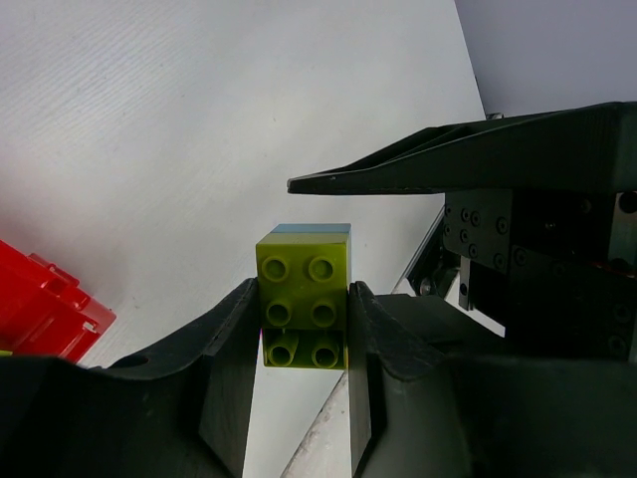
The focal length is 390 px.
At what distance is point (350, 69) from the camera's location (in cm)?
42.7

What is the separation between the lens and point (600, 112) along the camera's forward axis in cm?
9.6

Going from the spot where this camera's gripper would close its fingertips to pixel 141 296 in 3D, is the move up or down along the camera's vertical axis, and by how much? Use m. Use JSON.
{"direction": "down", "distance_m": 0.022}

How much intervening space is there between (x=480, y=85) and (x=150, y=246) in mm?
640

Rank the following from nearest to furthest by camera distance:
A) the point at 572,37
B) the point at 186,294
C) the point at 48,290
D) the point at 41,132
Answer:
the point at 48,290, the point at 41,132, the point at 186,294, the point at 572,37

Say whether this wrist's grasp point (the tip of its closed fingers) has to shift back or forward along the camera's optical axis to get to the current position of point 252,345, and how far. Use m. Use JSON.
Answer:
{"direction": "back", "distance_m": 0.023}

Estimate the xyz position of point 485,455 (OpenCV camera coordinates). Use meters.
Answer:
(0.014, 0.017, 0.031)

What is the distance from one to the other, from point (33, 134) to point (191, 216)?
118 mm

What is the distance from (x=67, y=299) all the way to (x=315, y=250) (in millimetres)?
144

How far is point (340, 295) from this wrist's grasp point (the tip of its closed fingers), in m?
0.023

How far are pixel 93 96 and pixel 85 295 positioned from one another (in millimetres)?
141

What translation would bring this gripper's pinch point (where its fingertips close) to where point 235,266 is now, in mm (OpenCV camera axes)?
(-66, 2, 204)

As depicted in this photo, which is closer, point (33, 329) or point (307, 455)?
point (33, 329)

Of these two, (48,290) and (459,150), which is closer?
(459,150)

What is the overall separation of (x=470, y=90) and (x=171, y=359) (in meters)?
0.675

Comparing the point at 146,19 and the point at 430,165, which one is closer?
the point at 430,165

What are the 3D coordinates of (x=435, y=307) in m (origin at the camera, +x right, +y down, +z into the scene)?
(0.058, 0.030, 0.186)

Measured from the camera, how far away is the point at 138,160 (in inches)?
11.19

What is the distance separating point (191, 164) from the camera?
313 mm

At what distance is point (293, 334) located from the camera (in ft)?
0.456

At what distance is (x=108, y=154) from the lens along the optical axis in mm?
270

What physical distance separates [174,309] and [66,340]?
0.097 metres

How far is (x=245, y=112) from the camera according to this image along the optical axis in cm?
34.1

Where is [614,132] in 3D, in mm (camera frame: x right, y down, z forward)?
(74, -28, 94)

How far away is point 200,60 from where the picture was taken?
1.008ft

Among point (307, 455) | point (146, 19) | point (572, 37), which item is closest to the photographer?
point (146, 19)

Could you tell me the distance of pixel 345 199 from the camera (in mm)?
446
